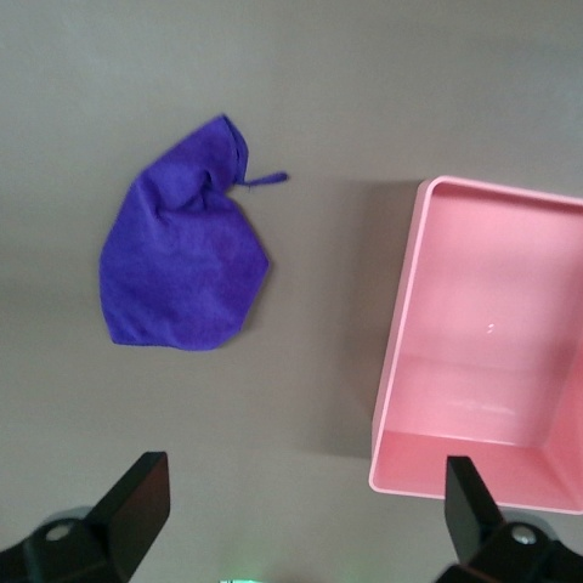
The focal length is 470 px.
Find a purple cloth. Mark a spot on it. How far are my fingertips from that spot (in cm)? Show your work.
Where the fingertips would meet: at (312, 464), depth ≈ 16.4 cm
Purple cloth: at (185, 264), depth ≈ 49.6 cm
Ahead = object depth − fingertip depth = 49.6 − 16.4 = 33.2 cm
Right of the fingertips ≈ -15.6 cm
Down from the fingertips ≈ -9.1 cm
Straight-line distance = √(ahead² + right² + down²) = √(33.2² + (-15.6)² + (-9.1)²) = 37.8 cm
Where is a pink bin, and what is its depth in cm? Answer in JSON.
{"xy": [536, 296], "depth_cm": 52.5}
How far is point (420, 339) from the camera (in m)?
0.539
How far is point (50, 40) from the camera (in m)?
0.445
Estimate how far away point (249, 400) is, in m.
0.567
